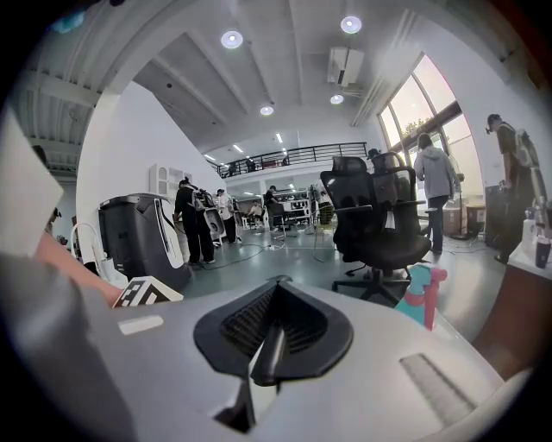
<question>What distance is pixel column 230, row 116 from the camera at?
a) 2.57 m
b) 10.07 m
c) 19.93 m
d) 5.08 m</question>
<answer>d) 5.08 m</answer>
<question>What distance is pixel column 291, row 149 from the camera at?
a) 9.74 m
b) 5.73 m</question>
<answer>b) 5.73 m</answer>
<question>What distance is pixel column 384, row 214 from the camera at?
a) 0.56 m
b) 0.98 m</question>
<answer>b) 0.98 m</answer>
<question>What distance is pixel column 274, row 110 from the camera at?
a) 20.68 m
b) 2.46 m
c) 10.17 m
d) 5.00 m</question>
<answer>d) 5.00 m</answer>
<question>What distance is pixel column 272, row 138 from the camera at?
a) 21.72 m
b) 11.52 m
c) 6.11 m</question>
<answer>c) 6.11 m</answer>
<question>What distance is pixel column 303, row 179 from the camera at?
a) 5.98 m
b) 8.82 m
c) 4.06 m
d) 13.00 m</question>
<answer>a) 5.98 m</answer>
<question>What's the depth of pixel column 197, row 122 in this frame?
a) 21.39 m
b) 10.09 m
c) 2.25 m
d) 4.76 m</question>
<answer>d) 4.76 m</answer>
